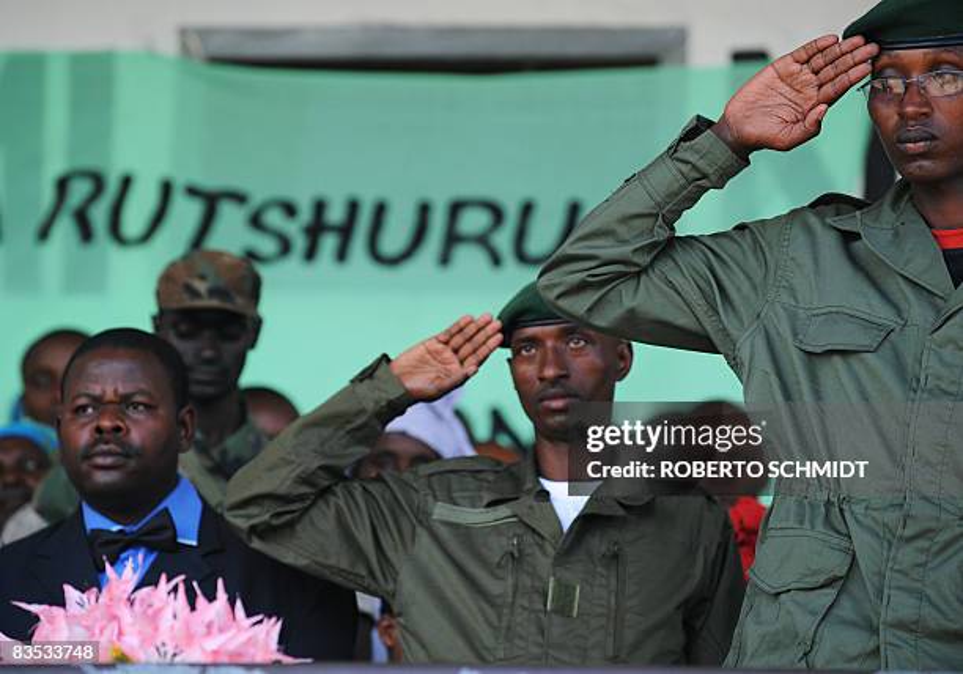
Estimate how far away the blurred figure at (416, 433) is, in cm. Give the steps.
Edges: (355, 470), (472, 437)
True span ≈ 32.4 cm
Apparent span = √((472 - 355)² + (470 - 437)²) = 122 px
Focal length ≈ 3790 px
Distance from the camera = focal length · true span / apparent span = 3790 · 32.4 / 122 = 1006.5 cm
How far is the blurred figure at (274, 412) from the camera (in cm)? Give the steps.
Edges: (244, 387), (280, 432)
True span ≈ 16.5 cm
Apparent span = √((280 - 244)² + (432 - 387)²) = 58 px
Distance from the camera = focal length · true span / apparent span = 3790 · 16.5 / 58 = 1078.2 cm
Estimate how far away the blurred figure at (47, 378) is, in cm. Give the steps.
Edges: (64, 328), (29, 420)
True span ≈ 29.5 cm
Apparent span = √((64 - 29)² + (420 - 328)²) = 98 px
Distance from the camera = focal length · true span / apparent span = 3790 · 29.5 / 98 = 1140.9 cm
